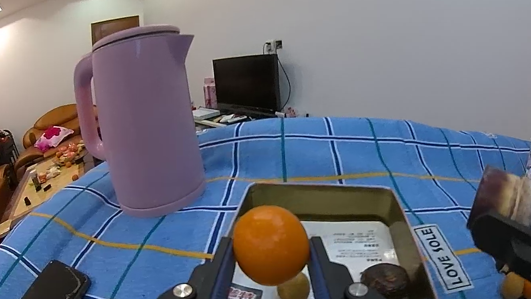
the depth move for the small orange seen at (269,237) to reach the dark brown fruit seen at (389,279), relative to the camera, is farther
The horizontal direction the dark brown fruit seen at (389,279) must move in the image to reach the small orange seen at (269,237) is left.
